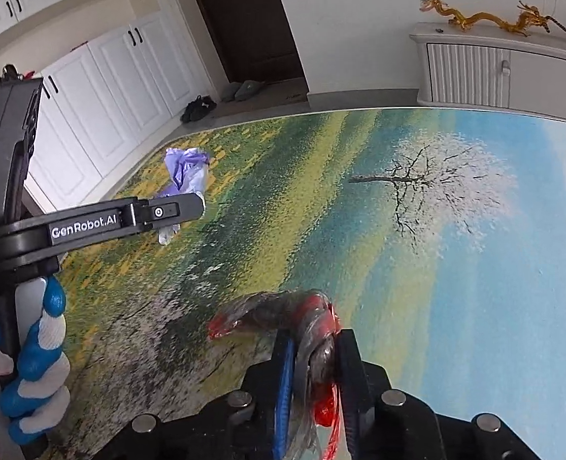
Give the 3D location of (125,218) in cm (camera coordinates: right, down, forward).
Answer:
(-7.8, -0.7, 14.2)

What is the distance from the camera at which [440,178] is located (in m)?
0.199

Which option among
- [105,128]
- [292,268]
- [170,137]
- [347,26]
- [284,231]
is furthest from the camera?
[170,137]

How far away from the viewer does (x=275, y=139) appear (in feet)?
1.055

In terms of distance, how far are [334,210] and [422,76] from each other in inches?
40.85

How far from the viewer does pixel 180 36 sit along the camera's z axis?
2.001m

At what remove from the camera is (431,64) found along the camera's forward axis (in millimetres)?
893

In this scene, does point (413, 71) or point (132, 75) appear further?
point (132, 75)

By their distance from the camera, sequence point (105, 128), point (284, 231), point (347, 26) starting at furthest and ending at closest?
point (105, 128) → point (347, 26) → point (284, 231)

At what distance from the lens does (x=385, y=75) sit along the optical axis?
127.8cm

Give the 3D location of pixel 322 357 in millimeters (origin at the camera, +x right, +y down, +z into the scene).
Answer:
(14, 45, 105)

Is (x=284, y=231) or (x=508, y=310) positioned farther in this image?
(x=284, y=231)

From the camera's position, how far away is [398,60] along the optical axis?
1191 mm

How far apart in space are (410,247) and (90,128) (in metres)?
2.029

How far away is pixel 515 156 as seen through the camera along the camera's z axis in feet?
0.625

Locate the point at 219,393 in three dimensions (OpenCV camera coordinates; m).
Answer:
(-0.034, 0.081, 0.140)

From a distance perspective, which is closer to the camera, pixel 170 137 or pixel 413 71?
pixel 413 71

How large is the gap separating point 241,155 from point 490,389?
0.969 ft

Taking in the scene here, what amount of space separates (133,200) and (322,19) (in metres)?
1.454

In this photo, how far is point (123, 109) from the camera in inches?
70.13

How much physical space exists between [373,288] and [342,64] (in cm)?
146.8

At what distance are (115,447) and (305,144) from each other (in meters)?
0.277

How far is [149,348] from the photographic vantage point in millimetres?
177
